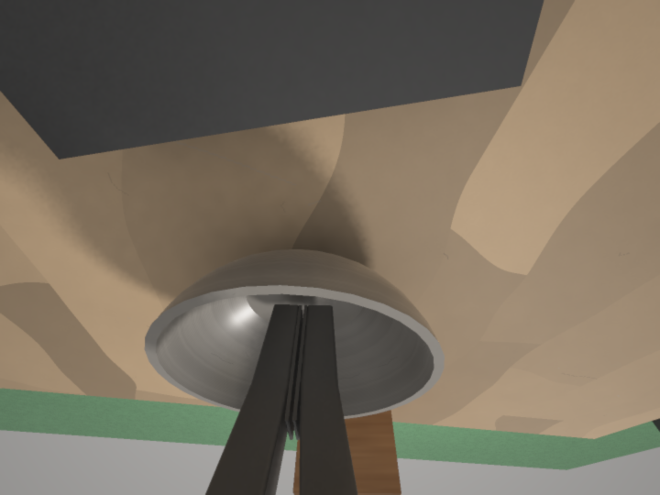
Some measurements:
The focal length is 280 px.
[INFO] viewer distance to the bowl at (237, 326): 5 inches
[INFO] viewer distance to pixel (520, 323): 5 inches
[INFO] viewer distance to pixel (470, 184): 3 inches
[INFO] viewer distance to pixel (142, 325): 5 inches
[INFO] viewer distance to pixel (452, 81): 2 inches
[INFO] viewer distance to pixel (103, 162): 3 inches
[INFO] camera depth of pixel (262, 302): 5 inches
